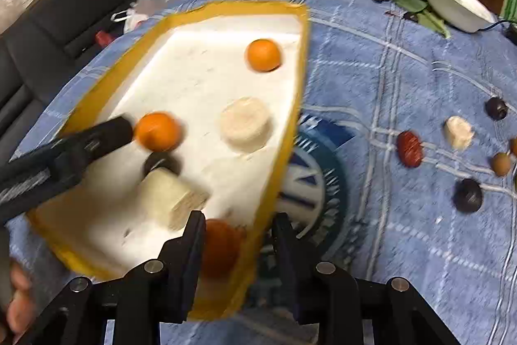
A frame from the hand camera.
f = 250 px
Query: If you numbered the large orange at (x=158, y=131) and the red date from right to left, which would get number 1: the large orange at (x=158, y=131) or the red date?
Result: the red date
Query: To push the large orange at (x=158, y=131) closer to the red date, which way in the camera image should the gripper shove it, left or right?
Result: right
